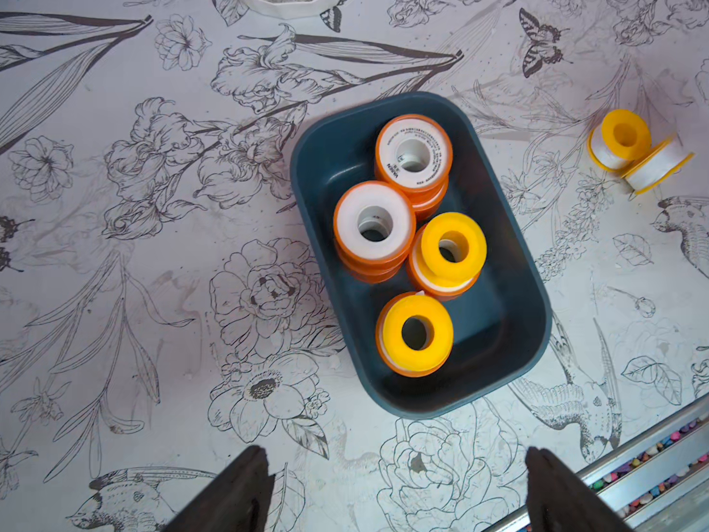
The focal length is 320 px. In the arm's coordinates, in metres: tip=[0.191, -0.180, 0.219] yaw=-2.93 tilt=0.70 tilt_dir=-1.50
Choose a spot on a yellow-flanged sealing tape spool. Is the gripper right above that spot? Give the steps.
Yellow-flanged sealing tape spool: pixel (670, 157)
Where the gripper would land: (378, 403)
Offset right in the image ≈ 0.281 m
Offset up in the image ≈ 0.207 m
Image right, in the arm's axes = (cos(yaw), sin(yaw)) = (cos(-2.93), sin(-2.93)) = (-0.978, -0.210)
Image up, in the arm's axes = (-sin(yaw), cos(yaw)) = (0.210, -0.978)
Move = offset right × image right + offset up × image up = 0.281 × (-0.978, -0.210) + 0.207 × (0.210, -0.978) = (-0.231, -0.261) m
New position = tip + move = (0.191, -0.180) + (-0.231, -0.261) = (-0.040, -0.441) m
Distance to move = √((-0.231)² + (-0.261)²) = 0.349 m
Lined up (within 0.02 m)? 0.349 ≥ 0.02, so no
